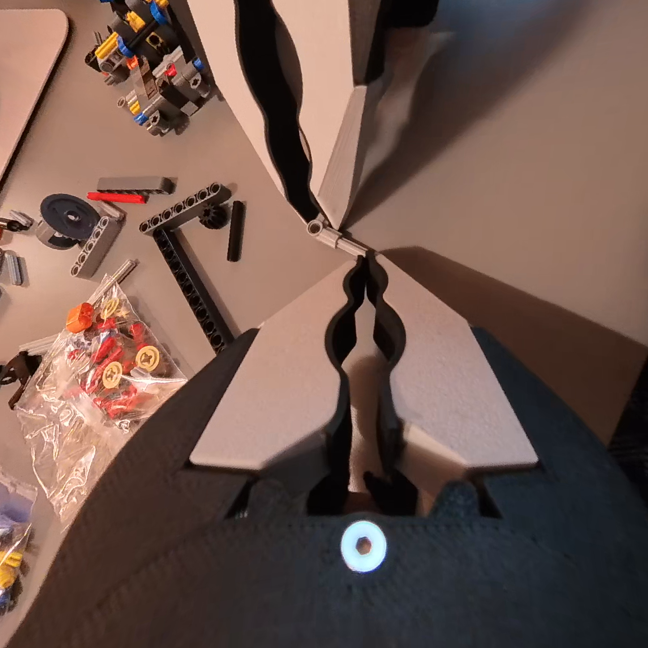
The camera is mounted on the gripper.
Find the depth of point <200, 186>. (Unit: mm)

About 201 mm.

Tell me whether point <16, 267> is closer to the camera than point <242, 284>.

No.

Please give distance of point <354, 505> from point <200, 186>. (Unit: mm)

About 174 mm.

Depth to point <2, 421>, please. (Unit: mm)

About 242 mm.

How far back from the lens is point <592, 246>? (Unit: mm)

About 113 mm.

Checking: how far is point <354, 505> from my camera right now? (Unit: mm)

About 141 mm.

Find the distance between point <323, 486> and the camera. (Unit: mm)

About 146 mm.

